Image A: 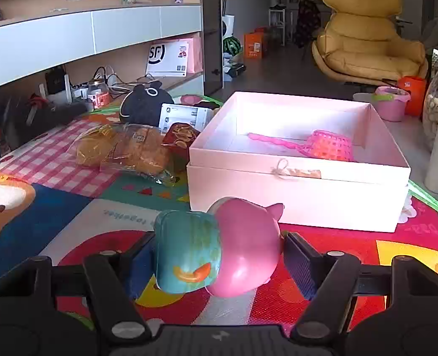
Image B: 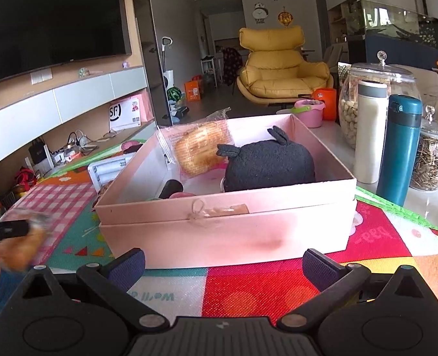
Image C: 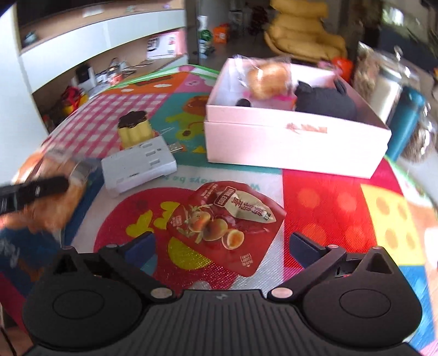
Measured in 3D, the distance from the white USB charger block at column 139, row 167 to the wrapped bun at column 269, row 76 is 219mm.
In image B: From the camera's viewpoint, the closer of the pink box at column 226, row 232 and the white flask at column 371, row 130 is the pink box.
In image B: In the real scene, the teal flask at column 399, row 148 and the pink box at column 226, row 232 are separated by 332mm, point to point.
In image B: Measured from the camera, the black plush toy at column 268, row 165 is 196mm away.
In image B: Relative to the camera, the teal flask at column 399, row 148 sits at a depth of 308mm.
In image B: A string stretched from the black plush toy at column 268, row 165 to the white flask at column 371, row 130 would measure 356mm.
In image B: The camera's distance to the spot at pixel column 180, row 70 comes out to 3748mm.
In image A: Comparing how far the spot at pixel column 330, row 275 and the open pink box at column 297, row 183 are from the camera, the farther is the open pink box at column 297, row 183.
